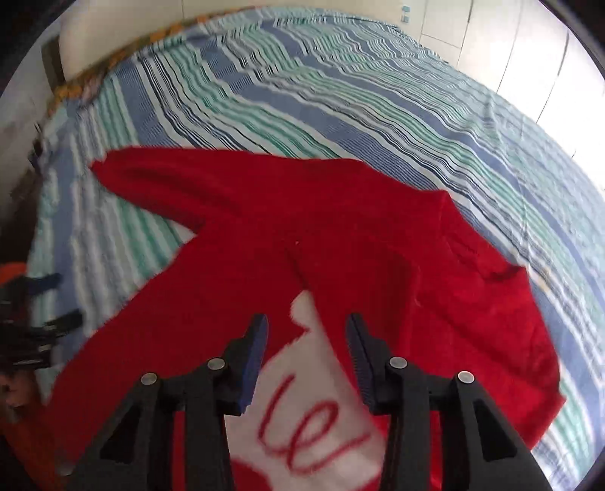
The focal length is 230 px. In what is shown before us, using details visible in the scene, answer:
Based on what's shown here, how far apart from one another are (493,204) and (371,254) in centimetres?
19.4

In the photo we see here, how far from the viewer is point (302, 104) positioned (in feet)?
0.968

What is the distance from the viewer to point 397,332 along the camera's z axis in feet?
0.472

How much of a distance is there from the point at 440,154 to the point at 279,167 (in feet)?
0.703

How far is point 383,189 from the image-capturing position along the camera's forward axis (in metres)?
0.209

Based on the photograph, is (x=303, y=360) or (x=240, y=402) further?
(x=303, y=360)

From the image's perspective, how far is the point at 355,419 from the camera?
11.5 cm

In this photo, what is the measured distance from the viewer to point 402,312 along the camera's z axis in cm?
15.1

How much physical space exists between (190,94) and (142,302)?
376 mm

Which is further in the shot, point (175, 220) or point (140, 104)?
point (140, 104)

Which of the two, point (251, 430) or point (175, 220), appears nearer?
point (251, 430)

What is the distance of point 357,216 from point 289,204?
58 millimetres

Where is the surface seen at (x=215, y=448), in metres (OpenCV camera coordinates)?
(-0.022, 0.046, 0.039)

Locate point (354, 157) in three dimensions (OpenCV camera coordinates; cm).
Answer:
(5.5, -11.1, 23.5)

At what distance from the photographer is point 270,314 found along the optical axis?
0.492ft

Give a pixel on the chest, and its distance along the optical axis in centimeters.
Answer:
[473, 301], 15.4 centimeters

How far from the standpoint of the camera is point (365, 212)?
0.192 m

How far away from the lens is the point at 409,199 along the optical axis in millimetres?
205
